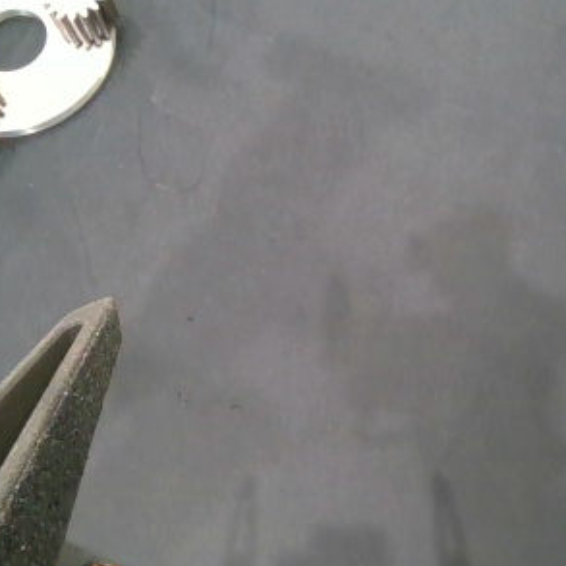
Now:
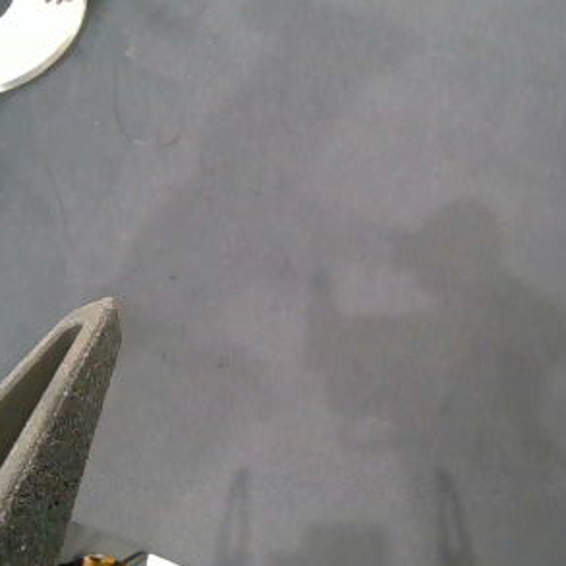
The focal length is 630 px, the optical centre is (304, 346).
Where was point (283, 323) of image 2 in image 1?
[294, 367]
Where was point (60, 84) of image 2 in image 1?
[88, 127]
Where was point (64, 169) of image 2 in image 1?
[89, 210]
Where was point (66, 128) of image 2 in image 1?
[92, 170]
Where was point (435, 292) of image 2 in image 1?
[442, 342]
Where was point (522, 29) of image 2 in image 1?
[534, 86]
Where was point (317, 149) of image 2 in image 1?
[332, 198]
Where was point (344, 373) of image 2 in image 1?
[352, 418]
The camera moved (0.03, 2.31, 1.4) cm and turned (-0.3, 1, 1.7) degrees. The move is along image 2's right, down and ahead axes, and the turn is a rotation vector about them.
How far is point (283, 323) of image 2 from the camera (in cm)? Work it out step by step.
Same point in image 1: (294, 367)
Lens distortion: small
Corrected for the turn = (294, 367) rotated by (0.3, -1, -1.7) degrees = (284, 364)
Shift in y = 364 - 323 = 41 px
Pixels from centre = 364 - 346 = 18 px
Depth = (focal length * move down - pixels from centre * move ahead) / shift = (630 * 2.31 - 18 * 1.4) / 41 = (1455.3 - 25.2) / 41 = 1430.1 / 41 = 34.9 cm
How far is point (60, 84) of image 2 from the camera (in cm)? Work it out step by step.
Same point in image 1: (88, 127)
Lens distortion: small
Corrected for the turn = (88, 127) rotated by (0.3, -1, -1.7) degrees = (69, 129)
Shift in y = 129 - 84 = 45 px
Pixels from centre = 129 - 346 = -217 px
Depth = (focal length * move down - pixels from centre * move ahead) / shift = (630 * 2.31 - (-217) * 1.4) / 45 = (1455.3 - (-303.8)) / 45 = 1759.1 / 45 = 39.1 cm
